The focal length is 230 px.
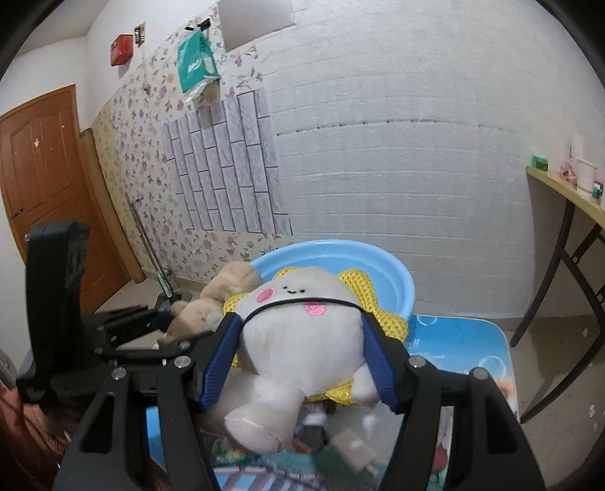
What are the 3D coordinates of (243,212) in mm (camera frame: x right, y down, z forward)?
(-245, -184, 980)

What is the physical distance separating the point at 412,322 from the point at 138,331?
0.36 metres

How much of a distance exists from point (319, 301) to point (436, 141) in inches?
27.73

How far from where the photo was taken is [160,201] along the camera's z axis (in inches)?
46.17

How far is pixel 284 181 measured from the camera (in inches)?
32.55

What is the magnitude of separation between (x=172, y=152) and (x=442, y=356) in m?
1.27

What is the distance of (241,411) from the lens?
70 millimetres

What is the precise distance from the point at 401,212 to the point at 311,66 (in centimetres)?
57.5

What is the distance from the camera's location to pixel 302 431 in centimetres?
18.0

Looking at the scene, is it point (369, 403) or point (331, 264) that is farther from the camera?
point (331, 264)

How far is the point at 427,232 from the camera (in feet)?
2.34

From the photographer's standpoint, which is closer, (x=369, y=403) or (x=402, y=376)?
(x=402, y=376)

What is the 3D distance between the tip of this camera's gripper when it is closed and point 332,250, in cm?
27.5

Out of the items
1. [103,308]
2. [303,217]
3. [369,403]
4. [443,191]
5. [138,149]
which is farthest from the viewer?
[103,308]

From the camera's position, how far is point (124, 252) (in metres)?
1.62

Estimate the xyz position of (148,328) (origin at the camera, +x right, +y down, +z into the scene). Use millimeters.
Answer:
(-132, 64, 164)

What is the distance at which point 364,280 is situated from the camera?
0.17 m

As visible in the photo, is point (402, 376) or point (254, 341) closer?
point (402, 376)

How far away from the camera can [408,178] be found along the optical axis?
651 mm

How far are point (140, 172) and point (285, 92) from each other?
3.441 feet

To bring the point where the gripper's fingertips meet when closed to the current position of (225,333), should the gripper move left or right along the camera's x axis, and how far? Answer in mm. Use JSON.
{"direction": "left", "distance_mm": 32}

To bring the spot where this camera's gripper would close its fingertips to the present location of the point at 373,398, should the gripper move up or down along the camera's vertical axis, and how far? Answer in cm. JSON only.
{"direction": "down", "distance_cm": 2.7}

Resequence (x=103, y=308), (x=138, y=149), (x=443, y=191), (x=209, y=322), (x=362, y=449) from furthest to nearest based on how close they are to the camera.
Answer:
(x=103, y=308) > (x=138, y=149) > (x=443, y=191) > (x=362, y=449) > (x=209, y=322)

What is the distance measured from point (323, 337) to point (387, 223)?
743 mm

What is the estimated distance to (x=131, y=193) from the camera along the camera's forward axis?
1271mm

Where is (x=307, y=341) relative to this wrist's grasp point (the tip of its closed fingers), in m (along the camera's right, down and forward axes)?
(0.002, -0.001, -0.039)

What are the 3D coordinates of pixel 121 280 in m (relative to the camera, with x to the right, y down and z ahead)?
(-1.686, 0.243, 1.717)
